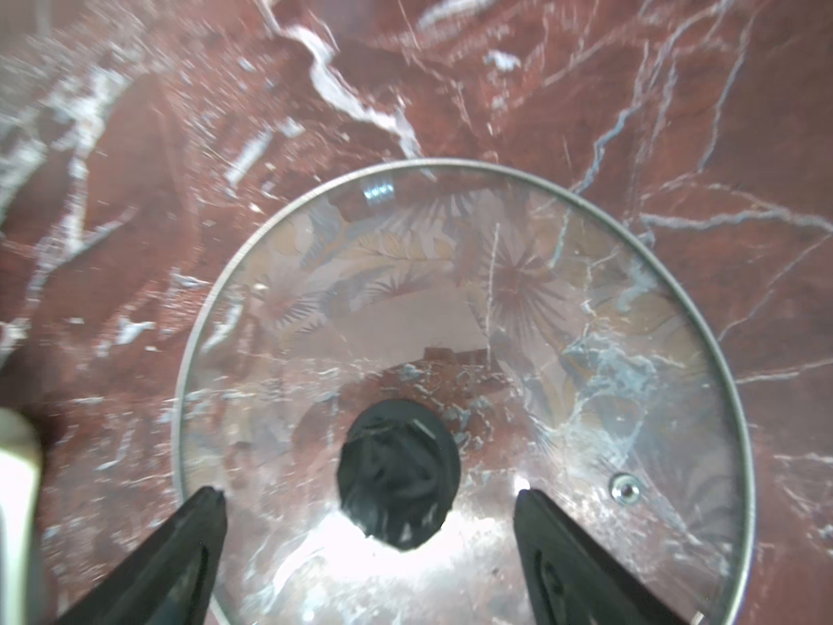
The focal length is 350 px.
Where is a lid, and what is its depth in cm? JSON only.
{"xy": [438, 283], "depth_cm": 16.2}
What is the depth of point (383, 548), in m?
0.161
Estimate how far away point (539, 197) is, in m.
0.154
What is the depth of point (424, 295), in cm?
16.3
